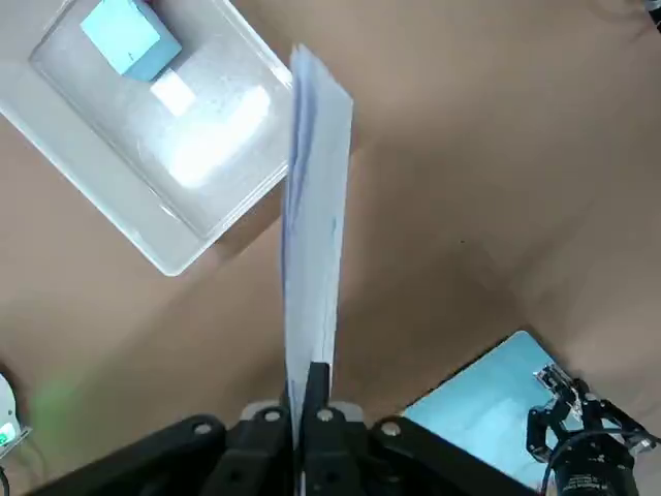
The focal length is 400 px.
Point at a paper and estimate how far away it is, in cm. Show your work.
Position in the image: (315, 190)
Edges: (304, 394), (323, 64)
Apparent span = sqrt((323 - 304)^2 + (394 - 64)^2) = 331 px
True span ≈ 11.4 cm
Depth = focal length * true span / apparent span = 400 * 11.4 / 331 = 13.8 cm
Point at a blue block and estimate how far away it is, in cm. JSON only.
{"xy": [136, 43], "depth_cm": 40.7}
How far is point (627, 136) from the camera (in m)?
0.461
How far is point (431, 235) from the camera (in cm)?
50.7
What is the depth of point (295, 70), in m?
0.132
